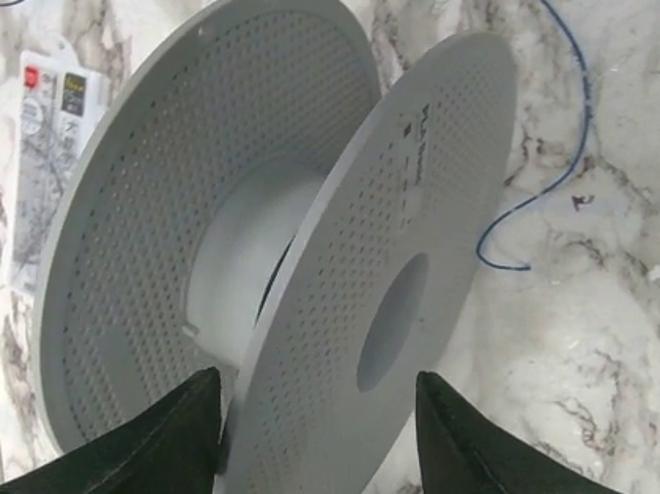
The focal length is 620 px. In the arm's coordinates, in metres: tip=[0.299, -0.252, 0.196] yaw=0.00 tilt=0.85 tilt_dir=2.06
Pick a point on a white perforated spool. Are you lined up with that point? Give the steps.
White perforated spool: pixel (309, 269)
Spot straight below the gripper: (501, 297)
Offset right in the image ≈ 0.001 m
Offset up in the image ≈ 0.029 m
Image right, in the arm's axes = (cos(yaw), sin(yaw)) = (cos(0.00), sin(0.00)) = (1.000, 0.000)
Image up, in the arm's axes = (-sin(yaw), cos(yaw)) = (0.000, 1.000)
Move = offset right × image right + offset up × image up = 0.001 × (1.000, 0.000) + 0.029 × (0.000, 1.000) = (0.001, 0.029) m
Goal = tip + move = (0.299, -0.252) + (0.001, 0.029) = (0.300, -0.223) m
Length of the move = √(0.001² + 0.029²) = 0.029 m
Lined up (within 0.02 m)? 0.029 ≥ 0.02, so no
